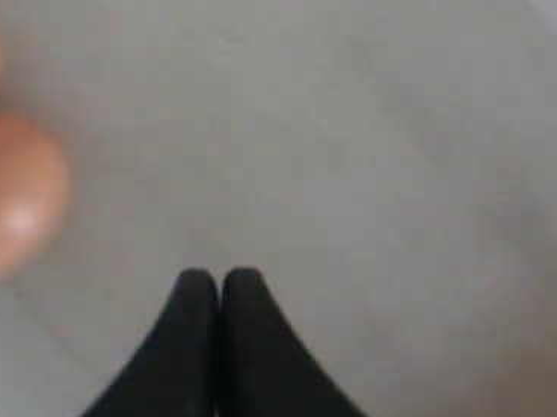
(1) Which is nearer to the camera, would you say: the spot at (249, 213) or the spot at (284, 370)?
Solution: It's the spot at (284, 370).
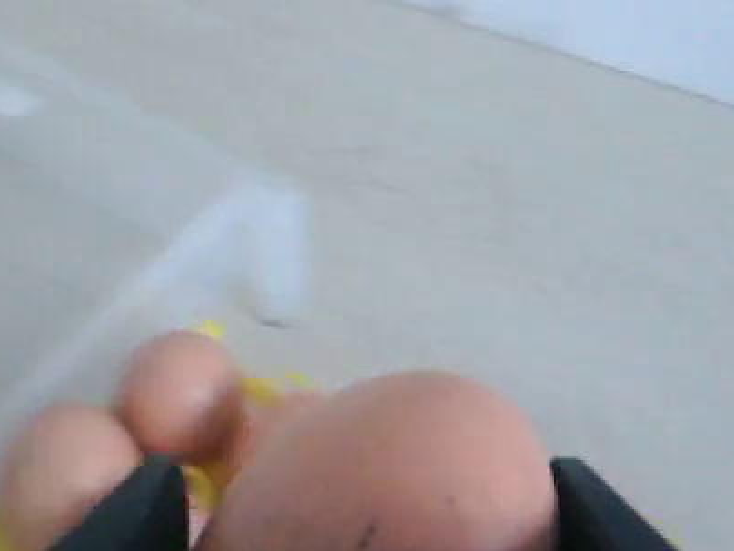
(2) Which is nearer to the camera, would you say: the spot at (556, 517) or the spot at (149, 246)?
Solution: It's the spot at (556, 517).
